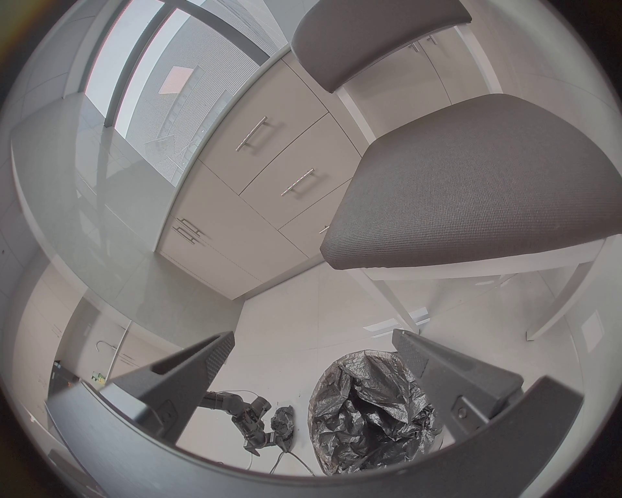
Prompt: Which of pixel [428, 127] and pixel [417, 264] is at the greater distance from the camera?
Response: Pixel [428, 127].

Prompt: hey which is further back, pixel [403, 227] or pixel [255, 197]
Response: Pixel [255, 197].

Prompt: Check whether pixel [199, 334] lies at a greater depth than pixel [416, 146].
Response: Yep.

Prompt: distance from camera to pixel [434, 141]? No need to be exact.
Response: 0.17 metres.

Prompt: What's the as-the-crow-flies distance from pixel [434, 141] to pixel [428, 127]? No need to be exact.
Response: 0.08 metres.

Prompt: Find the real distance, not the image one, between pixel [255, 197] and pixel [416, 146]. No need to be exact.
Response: 0.57 metres.

